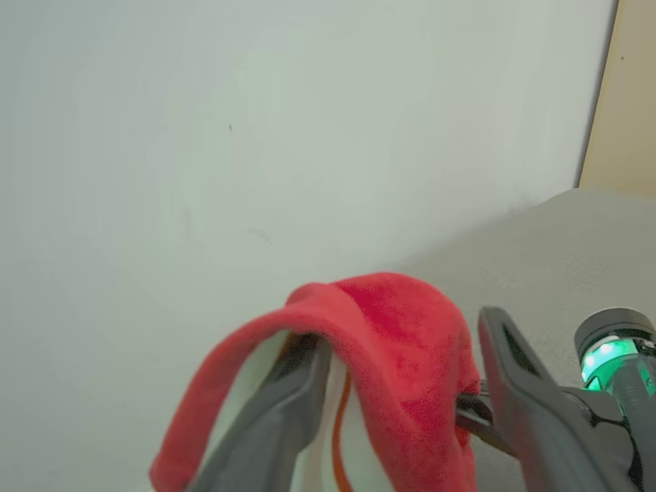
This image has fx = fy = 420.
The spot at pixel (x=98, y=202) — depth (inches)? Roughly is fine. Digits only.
21
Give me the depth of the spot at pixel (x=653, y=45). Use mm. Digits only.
1078
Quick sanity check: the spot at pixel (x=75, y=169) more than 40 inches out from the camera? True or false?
false
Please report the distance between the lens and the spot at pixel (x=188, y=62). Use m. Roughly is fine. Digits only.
0.56
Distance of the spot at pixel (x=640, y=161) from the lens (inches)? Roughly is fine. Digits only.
46
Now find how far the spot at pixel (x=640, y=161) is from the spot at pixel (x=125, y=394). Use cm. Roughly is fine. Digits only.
143
